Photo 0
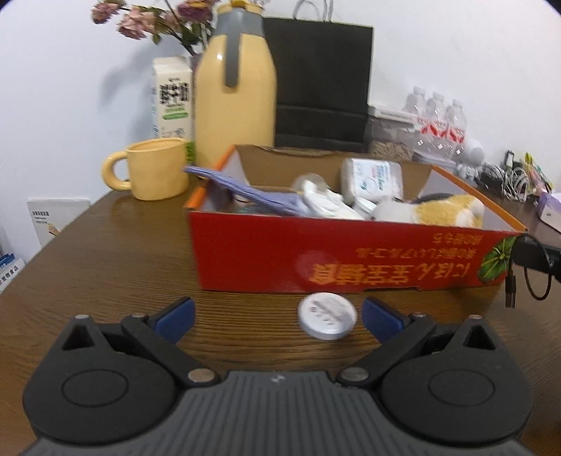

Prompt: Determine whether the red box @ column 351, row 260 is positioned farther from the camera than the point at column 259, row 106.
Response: nope

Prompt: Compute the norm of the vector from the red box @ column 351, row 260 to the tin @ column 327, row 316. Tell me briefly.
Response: Roughly 0.044 m in a straight line.

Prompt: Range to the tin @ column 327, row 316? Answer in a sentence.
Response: The tin @ column 327, row 316 sits about 0.175 m away.

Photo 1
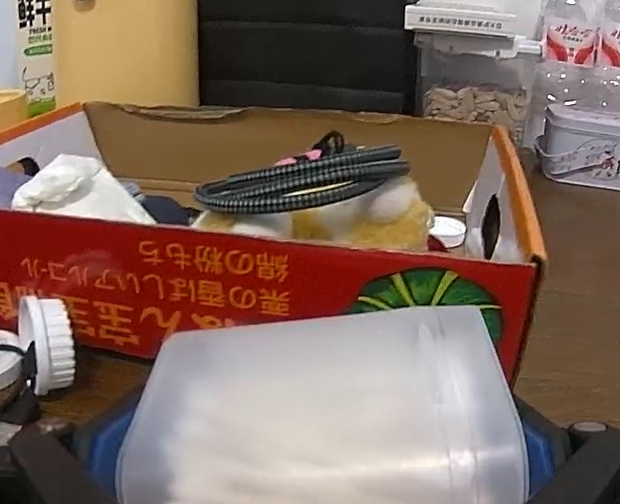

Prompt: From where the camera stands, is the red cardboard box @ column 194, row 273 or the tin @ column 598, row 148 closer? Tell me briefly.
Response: Going with the red cardboard box.

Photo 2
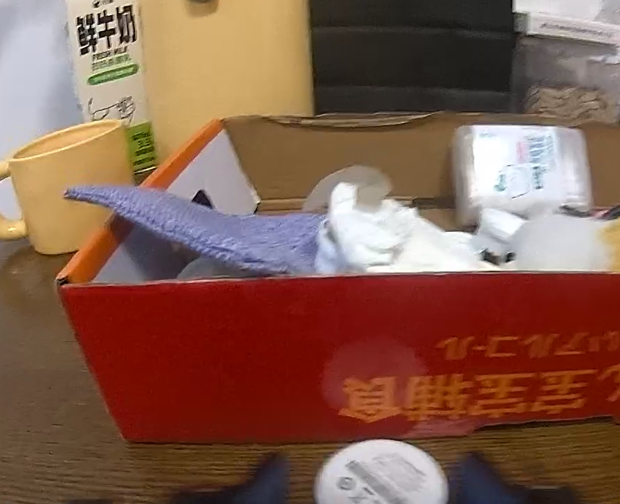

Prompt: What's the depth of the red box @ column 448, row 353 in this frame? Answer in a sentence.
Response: The red box @ column 448, row 353 sits about 0.149 m away.

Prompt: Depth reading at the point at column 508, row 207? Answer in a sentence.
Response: It's 0.298 m away.

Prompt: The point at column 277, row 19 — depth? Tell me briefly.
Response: About 0.366 m.

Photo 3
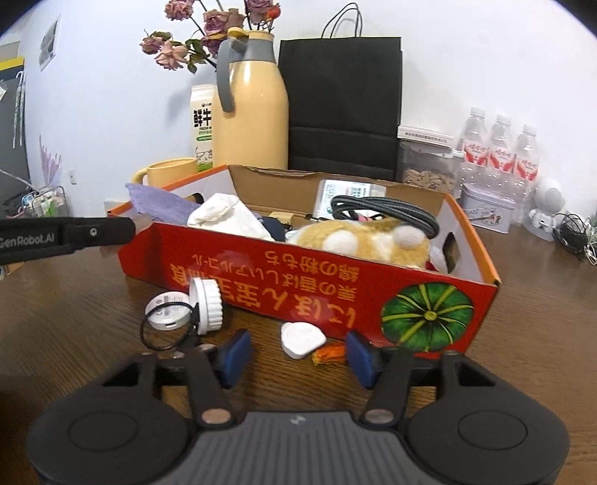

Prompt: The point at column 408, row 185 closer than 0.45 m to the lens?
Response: yep

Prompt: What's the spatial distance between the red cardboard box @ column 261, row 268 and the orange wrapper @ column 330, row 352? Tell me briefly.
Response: Looks like 0.070 m.

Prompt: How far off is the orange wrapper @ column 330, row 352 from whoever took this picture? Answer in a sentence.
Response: It's about 0.172 m away.

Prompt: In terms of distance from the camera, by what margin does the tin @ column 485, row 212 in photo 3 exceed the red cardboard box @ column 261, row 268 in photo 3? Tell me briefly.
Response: by 0.230 m

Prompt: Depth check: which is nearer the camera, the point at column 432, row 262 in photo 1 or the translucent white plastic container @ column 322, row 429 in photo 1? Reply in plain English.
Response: Going with the translucent white plastic container @ column 322, row 429 in photo 1.

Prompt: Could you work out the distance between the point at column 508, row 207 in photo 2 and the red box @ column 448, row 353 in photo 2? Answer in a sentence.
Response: It's about 0.179 m.

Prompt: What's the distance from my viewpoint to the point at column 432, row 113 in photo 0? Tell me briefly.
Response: About 0.547 m from the camera.

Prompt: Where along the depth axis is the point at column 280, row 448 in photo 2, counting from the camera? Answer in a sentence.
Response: The camera is 0.175 m from the point at column 280, row 448 in photo 2.

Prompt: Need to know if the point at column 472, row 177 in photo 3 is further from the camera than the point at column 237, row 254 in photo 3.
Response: yep

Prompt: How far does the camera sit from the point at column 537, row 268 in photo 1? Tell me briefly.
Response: Close to 0.193 m.

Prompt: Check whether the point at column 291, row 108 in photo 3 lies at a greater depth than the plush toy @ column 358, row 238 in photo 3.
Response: yep

